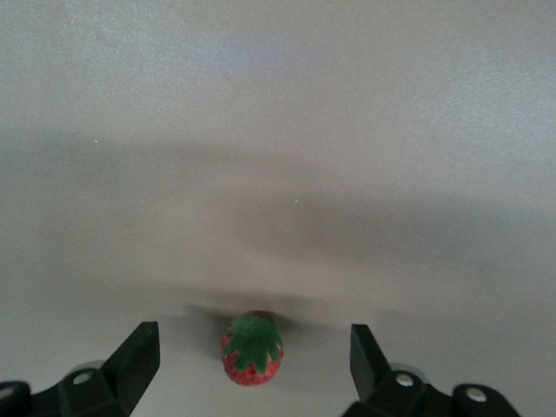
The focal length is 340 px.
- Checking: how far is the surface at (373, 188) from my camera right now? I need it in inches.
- 6.3 in
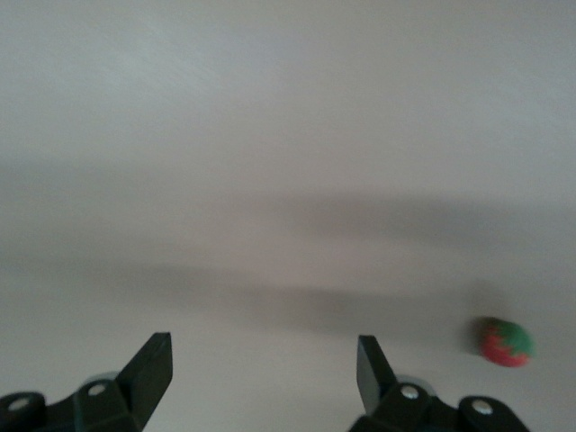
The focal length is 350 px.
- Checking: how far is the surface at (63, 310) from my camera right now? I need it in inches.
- 11.1 in
